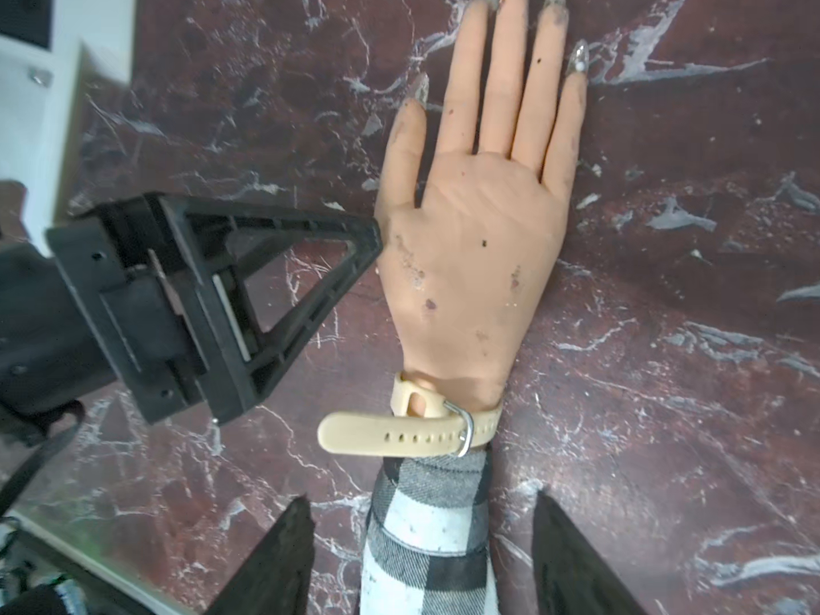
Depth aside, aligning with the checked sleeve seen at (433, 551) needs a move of 5 millimeters right and 72 millimeters down.
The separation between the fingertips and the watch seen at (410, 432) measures 50 millimeters.
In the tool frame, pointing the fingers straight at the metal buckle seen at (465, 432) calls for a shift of 17 millimeters right and 30 millimeters down.
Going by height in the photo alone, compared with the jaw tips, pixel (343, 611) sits lower.
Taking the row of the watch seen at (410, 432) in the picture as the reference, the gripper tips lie below it.
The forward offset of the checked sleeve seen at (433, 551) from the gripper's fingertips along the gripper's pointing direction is 36 millimeters.
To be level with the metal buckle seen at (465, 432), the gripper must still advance 57 millimeters.
